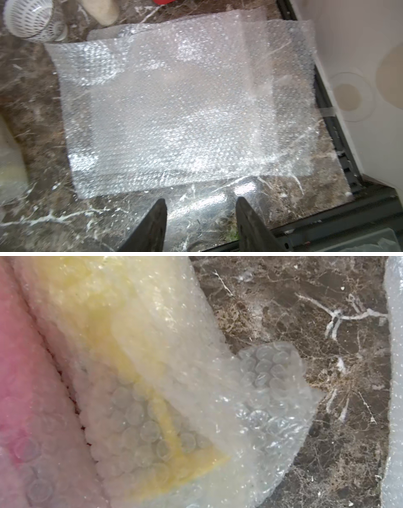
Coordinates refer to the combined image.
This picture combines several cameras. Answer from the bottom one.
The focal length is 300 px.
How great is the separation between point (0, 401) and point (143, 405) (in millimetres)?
60

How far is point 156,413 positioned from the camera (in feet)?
0.50

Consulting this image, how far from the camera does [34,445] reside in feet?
0.47

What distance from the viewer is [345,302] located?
0.931ft

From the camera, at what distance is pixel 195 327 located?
175 millimetres

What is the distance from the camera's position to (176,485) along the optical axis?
5.84 inches

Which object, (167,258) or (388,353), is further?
(388,353)

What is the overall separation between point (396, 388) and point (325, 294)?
11.4 cm

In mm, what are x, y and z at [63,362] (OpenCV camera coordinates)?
(-73, -10, 171)

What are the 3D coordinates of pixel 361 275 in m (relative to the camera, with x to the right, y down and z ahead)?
(0.170, -0.106, 0.295)

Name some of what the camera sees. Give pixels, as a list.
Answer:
- wrapped yellow wine glass (104, 274)

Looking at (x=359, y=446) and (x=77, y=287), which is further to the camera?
(x=359, y=446)

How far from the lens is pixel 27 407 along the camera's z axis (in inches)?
5.85

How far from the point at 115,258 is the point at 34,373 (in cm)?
6.7

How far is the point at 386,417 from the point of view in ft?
0.89

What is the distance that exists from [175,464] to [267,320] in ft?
0.53

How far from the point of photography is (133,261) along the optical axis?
6.19 inches

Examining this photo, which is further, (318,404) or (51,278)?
(318,404)
